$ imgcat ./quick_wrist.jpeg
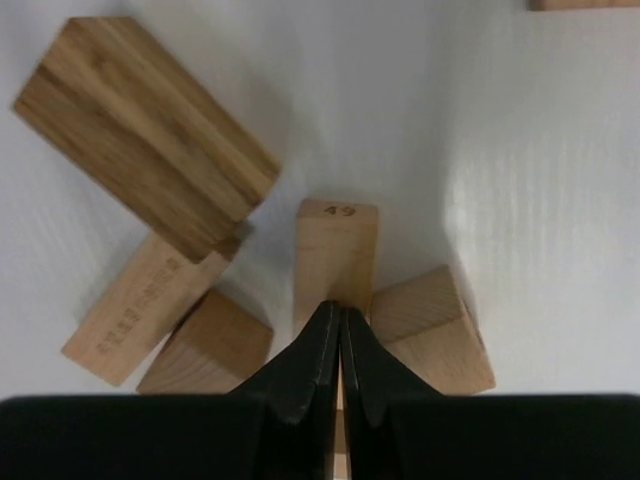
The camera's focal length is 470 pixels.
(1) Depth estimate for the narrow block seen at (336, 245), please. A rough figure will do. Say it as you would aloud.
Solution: fourteen centimetres
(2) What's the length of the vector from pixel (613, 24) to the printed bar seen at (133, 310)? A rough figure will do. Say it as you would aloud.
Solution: sixteen centimetres
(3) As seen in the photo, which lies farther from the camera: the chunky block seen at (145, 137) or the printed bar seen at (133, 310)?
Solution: the printed bar
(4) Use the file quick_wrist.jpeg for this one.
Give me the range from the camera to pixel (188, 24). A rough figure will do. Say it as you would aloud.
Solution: thirteen centimetres
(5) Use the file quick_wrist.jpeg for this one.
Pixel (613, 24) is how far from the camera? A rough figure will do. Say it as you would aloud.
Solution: twelve centimetres
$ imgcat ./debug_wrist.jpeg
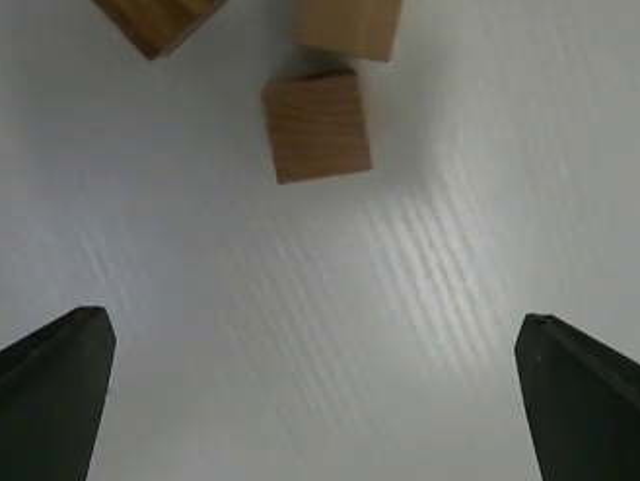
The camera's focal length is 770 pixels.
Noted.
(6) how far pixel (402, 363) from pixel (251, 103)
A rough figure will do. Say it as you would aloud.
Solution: eleven centimetres
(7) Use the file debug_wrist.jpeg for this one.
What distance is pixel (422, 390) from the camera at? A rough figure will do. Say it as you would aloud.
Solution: twenty-nine centimetres
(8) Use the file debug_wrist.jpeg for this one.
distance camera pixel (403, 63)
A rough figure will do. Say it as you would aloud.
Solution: twenty-five centimetres
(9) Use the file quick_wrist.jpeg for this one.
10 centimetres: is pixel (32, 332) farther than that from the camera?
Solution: yes
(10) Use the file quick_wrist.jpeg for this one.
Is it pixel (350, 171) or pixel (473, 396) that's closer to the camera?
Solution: pixel (473, 396)
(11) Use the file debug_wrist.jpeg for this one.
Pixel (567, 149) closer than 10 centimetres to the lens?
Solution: no
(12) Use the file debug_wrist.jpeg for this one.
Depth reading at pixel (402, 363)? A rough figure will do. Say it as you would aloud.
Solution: twenty-eight centimetres
